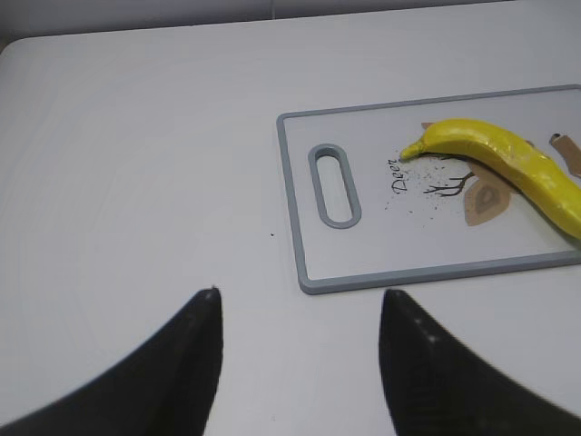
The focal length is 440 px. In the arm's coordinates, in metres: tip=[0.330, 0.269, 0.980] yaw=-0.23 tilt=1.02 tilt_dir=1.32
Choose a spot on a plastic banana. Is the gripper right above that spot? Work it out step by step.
Plastic banana: pixel (483, 141)
Spot straight below the gripper: below the image
Error right in the image ≈ 0.185 m
Error up in the image ≈ 0.267 m
Image right, in the arm's axes = (cos(yaw), sin(yaw)) = (cos(-0.23), sin(-0.23)) = (0.974, -0.228)
Image up, in the arm's axes = (-sin(yaw), cos(yaw)) = (0.228, 0.974)
Move = error right · image right + error up · image up = 0.185 · (0.974, -0.228) + 0.267 · (0.228, 0.974) = (0.241, 0.218) m
New position = tip + move = (0.330, 0.269) + (0.241, 0.218) = (0.571, 0.487) m
Length of the move = √(0.241² + 0.218²) = 0.325 m
Lined up (within 0.02 m)? 0.325 ≥ 0.02, so no
